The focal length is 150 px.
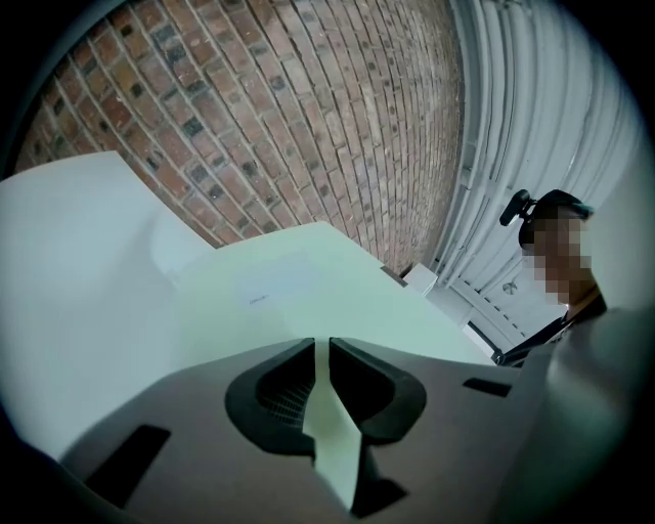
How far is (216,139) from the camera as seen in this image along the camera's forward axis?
269mm

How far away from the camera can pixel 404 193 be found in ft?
2.656

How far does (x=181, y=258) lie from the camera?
25.1 centimetres

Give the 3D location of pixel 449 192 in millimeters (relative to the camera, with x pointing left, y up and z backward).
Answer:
(-1236, 677, -1214)

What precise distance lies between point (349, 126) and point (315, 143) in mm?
147

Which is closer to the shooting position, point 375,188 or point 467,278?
point 375,188

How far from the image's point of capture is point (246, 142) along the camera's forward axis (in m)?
0.314

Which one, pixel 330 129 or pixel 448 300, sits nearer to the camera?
pixel 330 129

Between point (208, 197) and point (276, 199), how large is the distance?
0.202m

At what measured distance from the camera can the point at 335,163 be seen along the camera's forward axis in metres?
0.486

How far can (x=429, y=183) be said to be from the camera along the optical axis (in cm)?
90.0

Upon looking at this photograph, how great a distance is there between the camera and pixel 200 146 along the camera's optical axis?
257mm

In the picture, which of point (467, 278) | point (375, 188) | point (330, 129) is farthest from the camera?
point (467, 278)

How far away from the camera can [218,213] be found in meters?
0.379

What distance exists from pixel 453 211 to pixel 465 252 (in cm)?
59.1

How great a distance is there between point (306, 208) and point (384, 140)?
0.441 meters

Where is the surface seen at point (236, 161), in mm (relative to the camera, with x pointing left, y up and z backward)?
(232, 262, -330)
